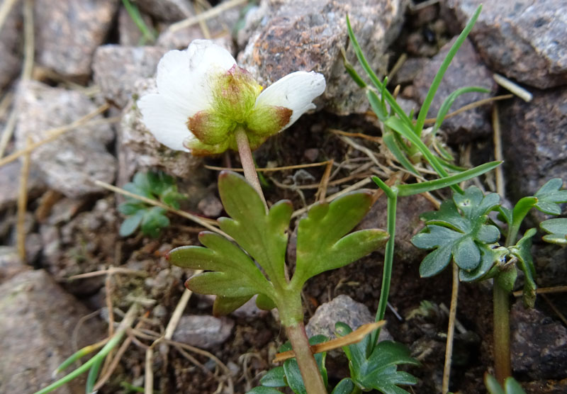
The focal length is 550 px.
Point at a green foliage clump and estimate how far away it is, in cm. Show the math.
Position in the image: (146, 210)
Opposite edges: (127, 236), (166, 174)
Size in the image = √((166 − 127)² + (236 − 174)²) = 73 px
Actual size ≈ 1.2 cm
Depth = focal length × actual size / size in the image = 550 × 1.2 / 73 = 9.0 cm
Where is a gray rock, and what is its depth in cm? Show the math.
Position in the image: (71, 146)
Opposite edges: (25, 82), (99, 190)
Size in the image = √((99 − 25)² + (190 − 82)²) = 131 px
Actual size ≈ 2.4 cm
Depth = focal length × actual size / size in the image = 550 × 2.4 / 131 = 10.1 cm
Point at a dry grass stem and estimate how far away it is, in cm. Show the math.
Position in the image: (166, 207)
Opposite edges: (94, 181), (229, 237)
Size in the image = √((229 − 94)² + (237 − 181)²) = 146 px
Actual size ≈ 2.3 cm
Depth = focal length × actual size / size in the image = 550 × 2.3 / 146 = 8.7 cm
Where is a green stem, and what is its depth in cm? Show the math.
Position in the image: (388, 254)
Opposite edges: (375, 343), (392, 188)
Size in the image = √((392 − 375)² + (343 − 188)²) = 156 px
Actual size ≈ 2.0 cm
Depth = focal length × actual size / size in the image = 550 × 2.0 / 156 = 7.1 cm
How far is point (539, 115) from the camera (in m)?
0.081
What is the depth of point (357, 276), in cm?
8.1
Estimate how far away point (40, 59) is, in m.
0.118
